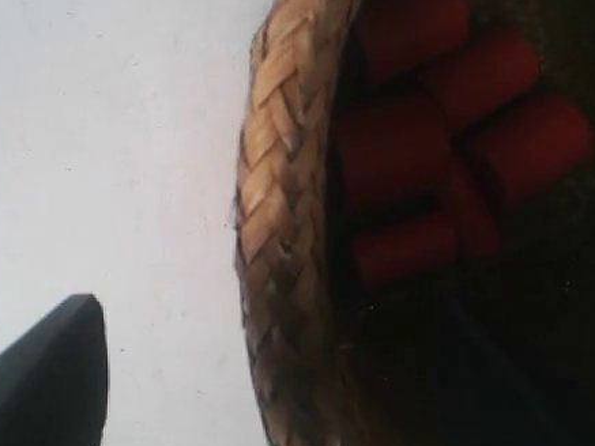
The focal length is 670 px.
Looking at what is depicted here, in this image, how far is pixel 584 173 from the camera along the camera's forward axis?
369 mm

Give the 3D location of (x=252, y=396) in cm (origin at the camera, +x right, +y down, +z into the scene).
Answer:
(-2.4, 9.1, 36.3)

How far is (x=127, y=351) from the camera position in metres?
0.34

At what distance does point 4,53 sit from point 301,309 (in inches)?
10.20

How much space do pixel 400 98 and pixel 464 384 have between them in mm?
222

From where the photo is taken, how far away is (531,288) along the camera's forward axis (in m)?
0.37

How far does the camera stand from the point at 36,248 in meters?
0.33

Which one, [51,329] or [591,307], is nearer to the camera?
[51,329]

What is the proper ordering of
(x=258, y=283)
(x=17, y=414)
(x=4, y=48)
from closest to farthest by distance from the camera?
(x=17, y=414)
(x=258, y=283)
(x=4, y=48)

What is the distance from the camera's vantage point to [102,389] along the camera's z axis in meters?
0.12

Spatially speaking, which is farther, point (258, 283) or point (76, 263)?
point (76, 263)

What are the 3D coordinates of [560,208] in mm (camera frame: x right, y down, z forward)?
(142, -8, 374)

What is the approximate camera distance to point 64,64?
1.043 ft

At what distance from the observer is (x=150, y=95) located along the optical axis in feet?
1.08

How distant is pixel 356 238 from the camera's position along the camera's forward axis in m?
0.34

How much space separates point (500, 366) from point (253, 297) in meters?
0.04

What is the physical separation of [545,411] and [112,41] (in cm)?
29.1

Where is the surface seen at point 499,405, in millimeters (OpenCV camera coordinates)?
(27, 25, 96)

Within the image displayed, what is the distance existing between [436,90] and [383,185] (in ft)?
0.17

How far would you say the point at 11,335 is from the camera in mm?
328

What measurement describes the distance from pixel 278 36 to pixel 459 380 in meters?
0.06

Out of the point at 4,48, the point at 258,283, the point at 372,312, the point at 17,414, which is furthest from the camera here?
the point at 372,312

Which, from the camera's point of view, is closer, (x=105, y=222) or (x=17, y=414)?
(x=17, y=414)
